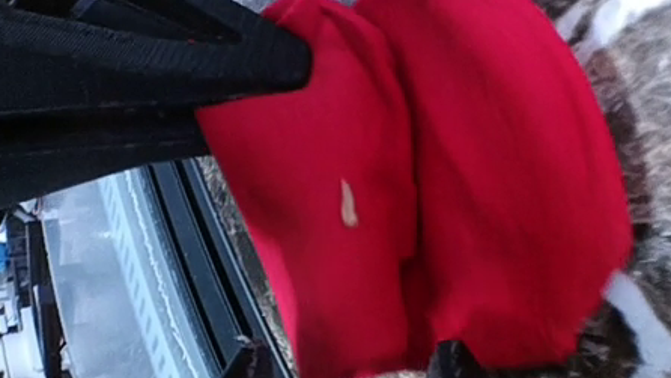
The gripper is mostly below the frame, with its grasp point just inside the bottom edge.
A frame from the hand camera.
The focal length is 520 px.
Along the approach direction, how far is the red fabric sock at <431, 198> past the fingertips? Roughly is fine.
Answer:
1 in
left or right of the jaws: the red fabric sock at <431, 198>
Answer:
right
